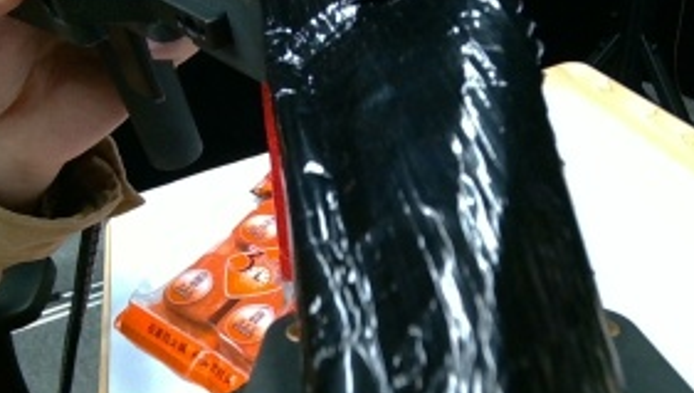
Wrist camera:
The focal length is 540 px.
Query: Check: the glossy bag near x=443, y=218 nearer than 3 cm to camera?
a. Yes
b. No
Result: b.
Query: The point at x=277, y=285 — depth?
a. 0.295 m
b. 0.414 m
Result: b.
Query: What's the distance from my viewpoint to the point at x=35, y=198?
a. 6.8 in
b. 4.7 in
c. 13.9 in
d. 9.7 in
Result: d.
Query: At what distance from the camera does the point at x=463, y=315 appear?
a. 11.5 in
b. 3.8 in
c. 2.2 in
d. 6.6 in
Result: c.
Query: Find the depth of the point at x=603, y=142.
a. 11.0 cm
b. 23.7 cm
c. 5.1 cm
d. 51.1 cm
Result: d.
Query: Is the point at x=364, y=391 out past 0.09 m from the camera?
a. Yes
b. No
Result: b.
